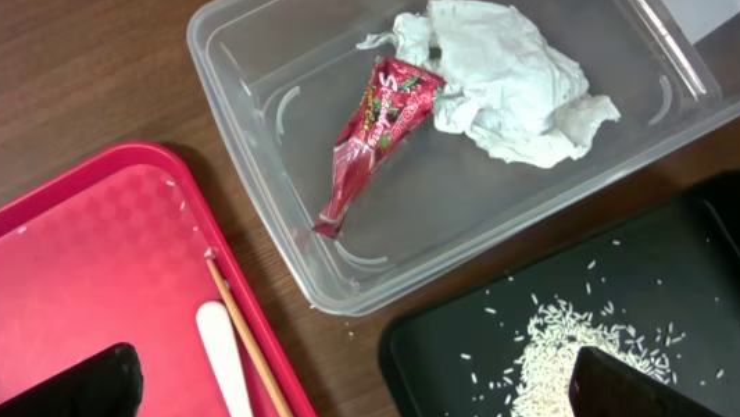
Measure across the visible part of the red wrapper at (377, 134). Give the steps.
Physical span: about 13.4 cm
Edge pixels: (325, 234), (415, 65)
Apparent span = sqrt((415 - 325)^2 + (234 - 65)^2) = 191 px
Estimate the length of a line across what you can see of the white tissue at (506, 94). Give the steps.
Physical span: about 14.9 cm
Edge pixels: (420, 16), (576, 159)
Apparent span = sqrt((576 - 420)^2 + (159 - 16)^2) = 212 px
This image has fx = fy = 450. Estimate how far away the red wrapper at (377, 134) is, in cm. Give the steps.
Distance from the camera = focal length * physical span / apparent span = 450 * 13.4 / 191 = 31.6 cm
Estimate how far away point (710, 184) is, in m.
0.317
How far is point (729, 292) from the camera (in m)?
0.305
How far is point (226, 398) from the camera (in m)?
0.297
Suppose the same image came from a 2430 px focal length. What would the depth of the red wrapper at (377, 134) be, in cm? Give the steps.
Distance from the camera = focal length * physical span / apparent span = 2430 * 13.4 / 191 = 170.5 cm
